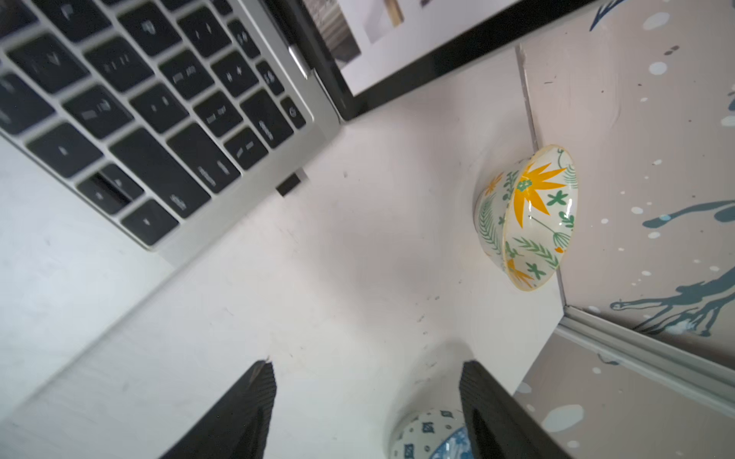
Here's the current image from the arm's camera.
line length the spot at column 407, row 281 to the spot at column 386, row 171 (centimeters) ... 9
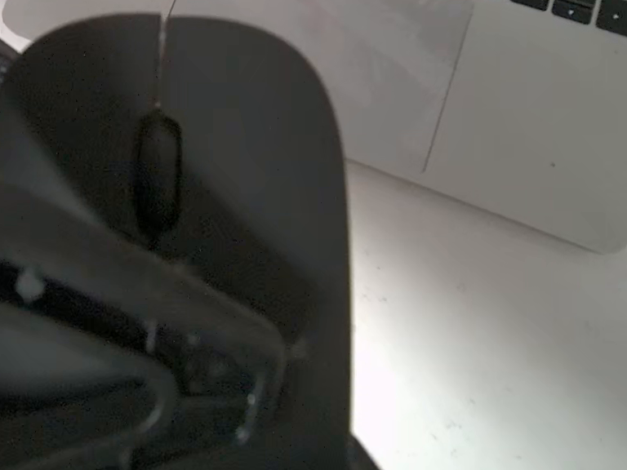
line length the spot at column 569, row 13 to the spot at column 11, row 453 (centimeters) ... 30
